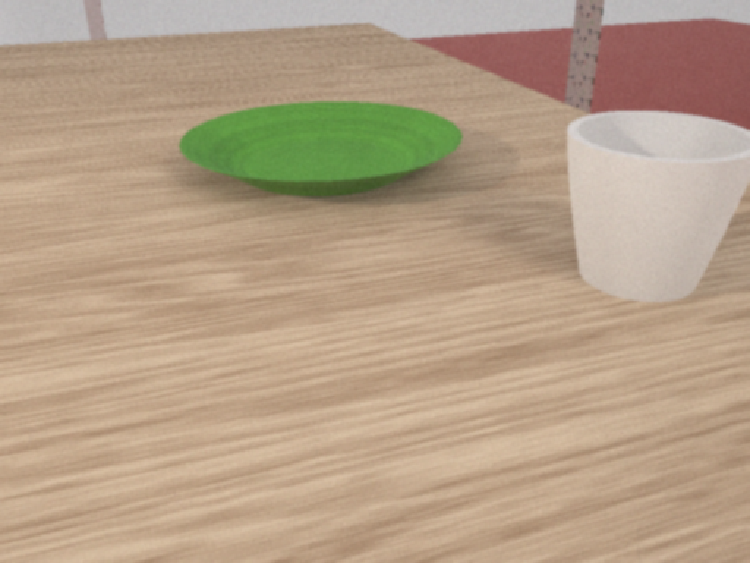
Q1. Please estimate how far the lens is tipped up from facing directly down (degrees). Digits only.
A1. 62

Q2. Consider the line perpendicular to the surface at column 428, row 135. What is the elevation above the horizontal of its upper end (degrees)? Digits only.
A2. 59

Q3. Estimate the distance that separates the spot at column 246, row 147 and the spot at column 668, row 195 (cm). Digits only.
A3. 34

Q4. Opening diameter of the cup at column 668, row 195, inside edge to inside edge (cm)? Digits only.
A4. 8

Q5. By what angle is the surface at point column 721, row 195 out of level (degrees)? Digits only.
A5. 81

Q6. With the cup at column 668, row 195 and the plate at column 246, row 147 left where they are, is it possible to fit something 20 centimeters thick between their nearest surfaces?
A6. no

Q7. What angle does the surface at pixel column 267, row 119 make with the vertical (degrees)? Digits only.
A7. 59

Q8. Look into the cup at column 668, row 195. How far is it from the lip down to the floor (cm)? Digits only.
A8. 7

